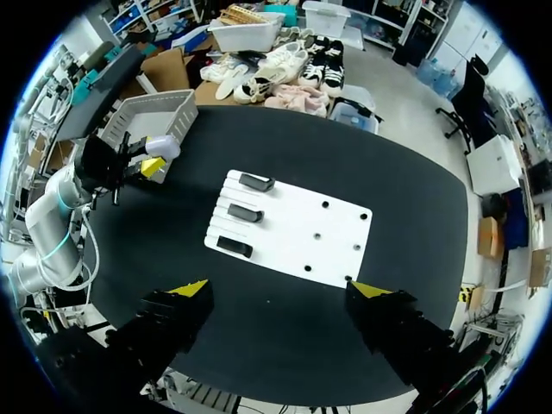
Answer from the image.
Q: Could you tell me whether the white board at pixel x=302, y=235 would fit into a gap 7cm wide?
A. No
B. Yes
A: A.
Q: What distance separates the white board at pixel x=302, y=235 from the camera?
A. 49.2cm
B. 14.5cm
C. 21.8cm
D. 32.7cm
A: D.
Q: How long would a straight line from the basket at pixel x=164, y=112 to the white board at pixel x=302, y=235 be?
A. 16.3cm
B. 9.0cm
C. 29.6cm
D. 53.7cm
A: D.
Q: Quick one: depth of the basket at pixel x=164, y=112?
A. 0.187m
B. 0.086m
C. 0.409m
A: C.
